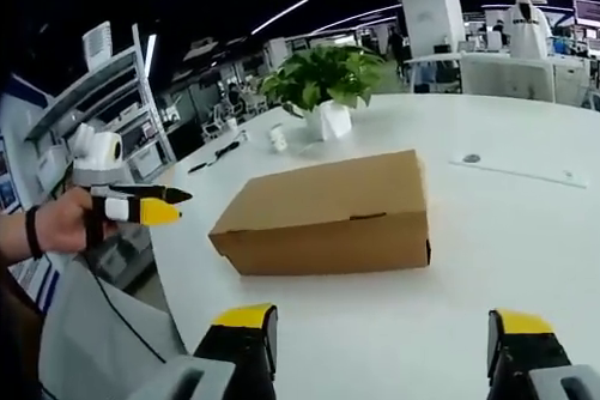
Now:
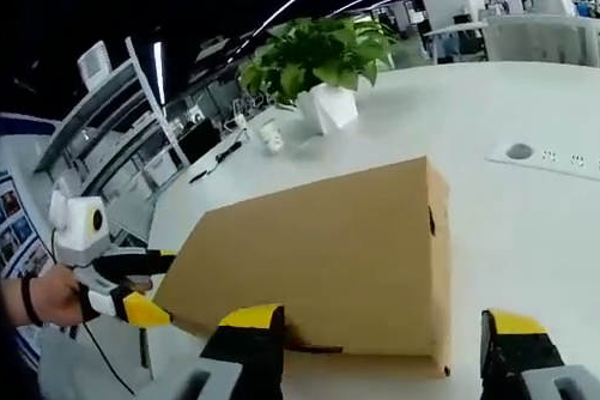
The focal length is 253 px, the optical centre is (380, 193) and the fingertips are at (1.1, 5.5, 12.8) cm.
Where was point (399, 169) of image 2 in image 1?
[394, 156]
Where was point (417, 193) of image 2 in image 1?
[411, 172]
